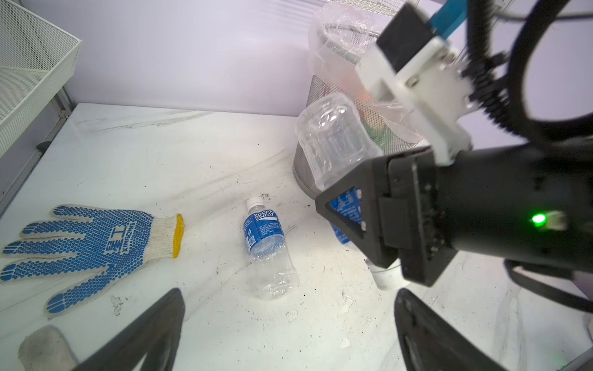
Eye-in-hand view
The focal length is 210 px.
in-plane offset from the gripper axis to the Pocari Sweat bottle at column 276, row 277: Left 21 millimeters, down 201 millimeters.
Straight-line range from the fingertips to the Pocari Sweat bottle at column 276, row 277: 273 millimeters.
